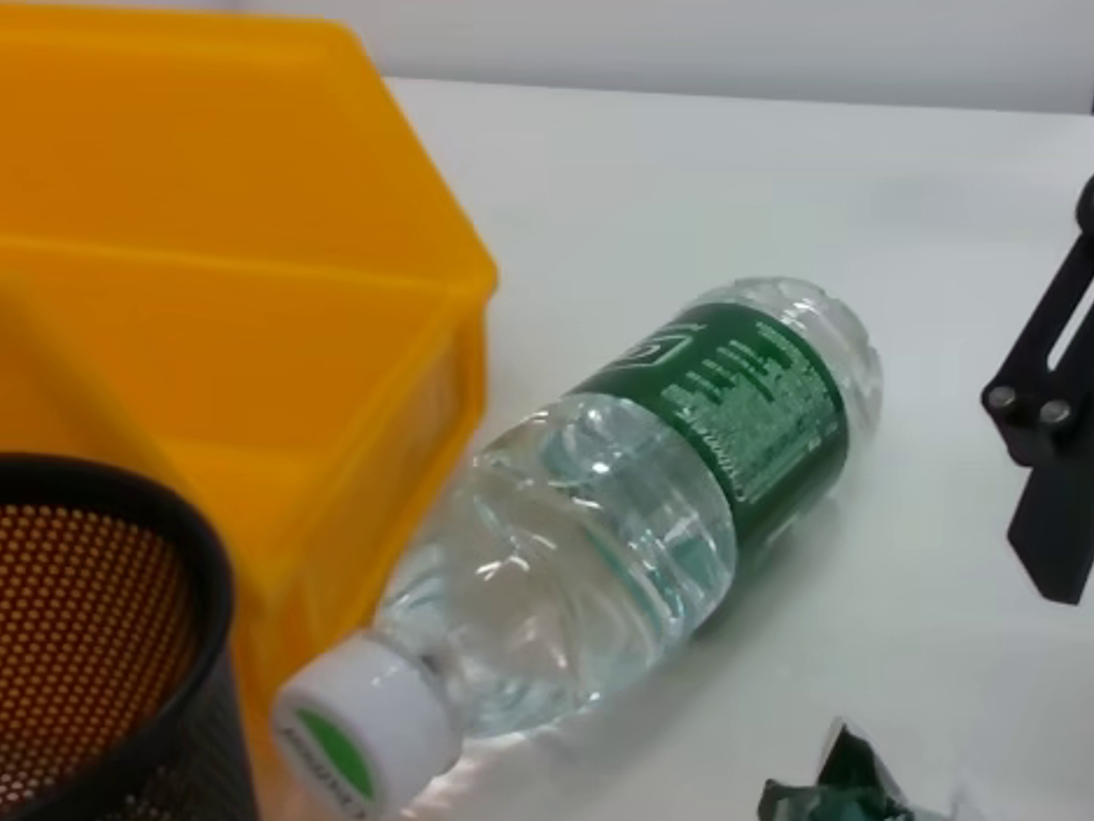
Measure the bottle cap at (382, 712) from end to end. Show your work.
Physical span ≈ 3.1 cm
Endpoints: (301, 783), (428, 673)
Span in the image = sqrt((428 - 301)^2 + (783 - 673)^2) = 168 px
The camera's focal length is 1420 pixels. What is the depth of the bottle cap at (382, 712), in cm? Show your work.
Distance from the camera = focal length * physical span / span in the image = 1420 * 3.1 / 168 = 26.2 cm
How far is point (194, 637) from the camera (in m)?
0.20
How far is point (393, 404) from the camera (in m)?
0.31
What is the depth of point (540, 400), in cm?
42.4
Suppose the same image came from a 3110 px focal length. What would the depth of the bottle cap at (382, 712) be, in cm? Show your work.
Distance from the camera = focal length * physical span / span in the image = 3110 * 3.1 / 168 = 57.4 cm
